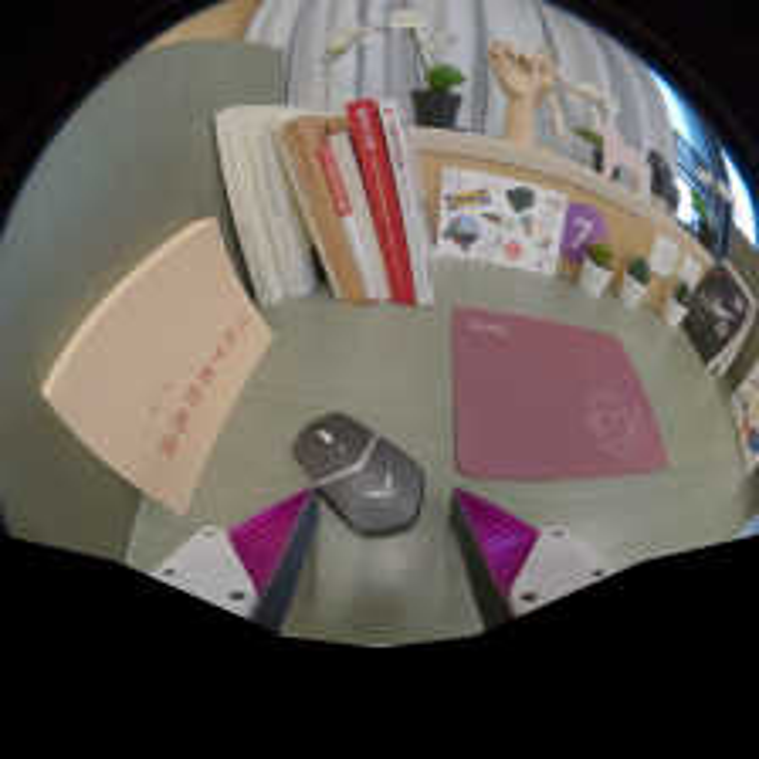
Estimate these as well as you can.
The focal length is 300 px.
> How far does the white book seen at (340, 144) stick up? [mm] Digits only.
195
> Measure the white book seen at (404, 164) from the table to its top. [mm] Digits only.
214
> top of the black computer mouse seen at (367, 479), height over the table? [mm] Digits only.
31
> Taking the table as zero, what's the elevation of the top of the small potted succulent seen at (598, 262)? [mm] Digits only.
89
